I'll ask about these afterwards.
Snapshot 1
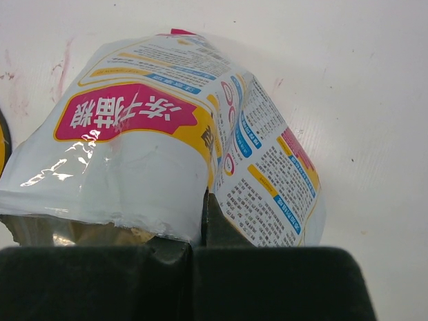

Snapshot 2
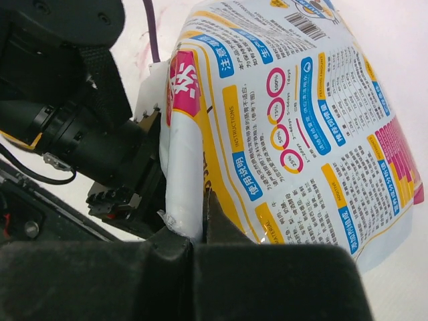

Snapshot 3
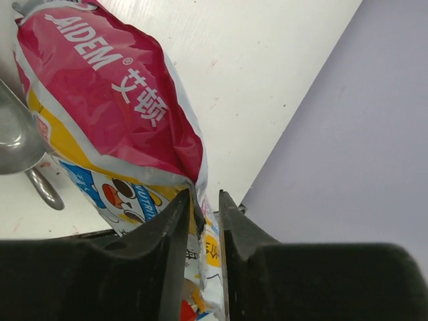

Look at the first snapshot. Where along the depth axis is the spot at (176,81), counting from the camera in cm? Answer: Roughly 16.3cm from the viewpoint.
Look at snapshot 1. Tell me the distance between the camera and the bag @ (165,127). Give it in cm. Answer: The bag @ (165,127) sits about 12.9cm away.
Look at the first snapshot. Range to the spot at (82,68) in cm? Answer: 41.0cm.
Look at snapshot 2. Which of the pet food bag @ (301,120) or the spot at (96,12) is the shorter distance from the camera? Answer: The spot at (96,12).
